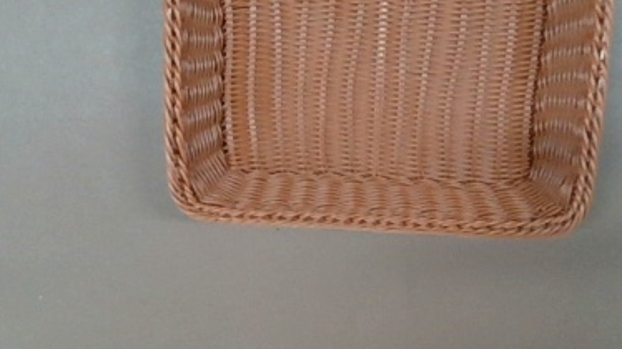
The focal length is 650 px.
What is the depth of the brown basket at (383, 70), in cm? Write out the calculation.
Real size ≈ 34.2 cm
Opposite edges: (167, 60), (606, 81)
Size in pixels = sqrt((606 - 167)^2 + (81 - 60)^2) = 440 px
Distance = focal length * real size / size in pixels = 650 * 34.2 / 440 = 50.5 cm
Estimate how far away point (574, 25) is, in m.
0.513
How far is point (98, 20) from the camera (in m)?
0.560
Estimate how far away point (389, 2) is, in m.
0.545
